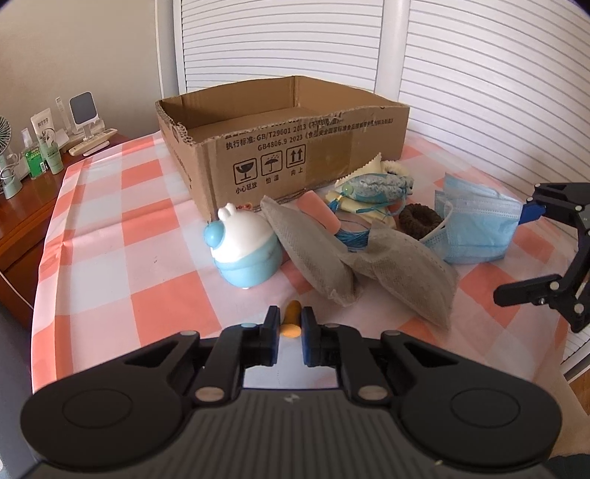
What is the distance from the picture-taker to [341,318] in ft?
0.55

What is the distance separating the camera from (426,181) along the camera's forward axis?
0.997 feet

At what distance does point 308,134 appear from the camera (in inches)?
8.88

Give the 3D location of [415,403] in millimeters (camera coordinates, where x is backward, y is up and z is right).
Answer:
(-52, -38, 29)

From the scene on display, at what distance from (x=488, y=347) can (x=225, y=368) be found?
0.17 m

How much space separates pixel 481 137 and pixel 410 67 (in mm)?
186

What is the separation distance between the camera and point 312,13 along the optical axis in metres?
0.48

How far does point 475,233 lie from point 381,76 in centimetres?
41.2

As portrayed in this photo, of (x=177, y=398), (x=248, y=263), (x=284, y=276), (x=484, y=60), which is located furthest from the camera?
(x=484, y=60)

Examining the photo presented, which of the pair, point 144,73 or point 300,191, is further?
point 144,73

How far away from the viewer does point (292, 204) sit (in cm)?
25.7

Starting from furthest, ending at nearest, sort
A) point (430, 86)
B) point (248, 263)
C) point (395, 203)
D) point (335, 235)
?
point (430, 86) > point (395, 203) > point (335, 235) > point (248, 263)

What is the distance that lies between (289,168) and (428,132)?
15.09 inches

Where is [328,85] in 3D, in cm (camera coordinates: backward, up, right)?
(-38.2, 24.1, 5.3)

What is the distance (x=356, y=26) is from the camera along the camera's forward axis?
44.7 cm

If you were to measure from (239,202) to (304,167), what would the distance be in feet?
0.22

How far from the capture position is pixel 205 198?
0.21m

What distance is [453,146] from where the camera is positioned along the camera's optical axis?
45.2cm

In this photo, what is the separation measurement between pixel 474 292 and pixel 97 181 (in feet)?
1.43

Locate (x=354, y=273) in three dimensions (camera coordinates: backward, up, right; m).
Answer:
(-0.194, -0.024, 0.043)

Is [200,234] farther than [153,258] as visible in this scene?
Yes

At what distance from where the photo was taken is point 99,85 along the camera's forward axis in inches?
24.76

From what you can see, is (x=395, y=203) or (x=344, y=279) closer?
(x=344, y=279)
